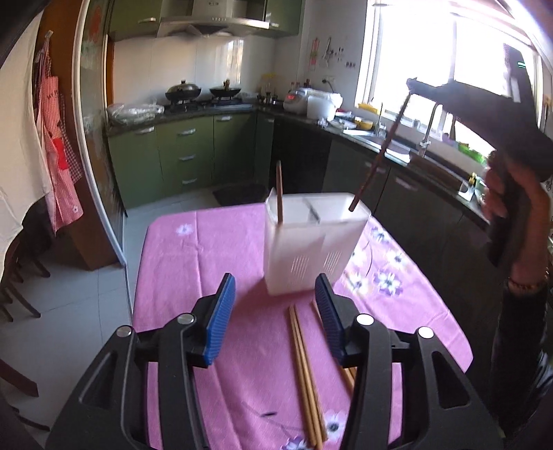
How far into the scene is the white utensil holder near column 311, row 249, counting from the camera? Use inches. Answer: 11 in
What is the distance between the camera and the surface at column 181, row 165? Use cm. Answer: 160 cm
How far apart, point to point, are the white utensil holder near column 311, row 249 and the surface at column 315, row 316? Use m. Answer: 0.12 m
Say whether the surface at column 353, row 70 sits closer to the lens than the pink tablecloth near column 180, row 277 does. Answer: no
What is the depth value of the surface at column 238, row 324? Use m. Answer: 0.30 m
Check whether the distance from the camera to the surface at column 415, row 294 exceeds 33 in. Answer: no
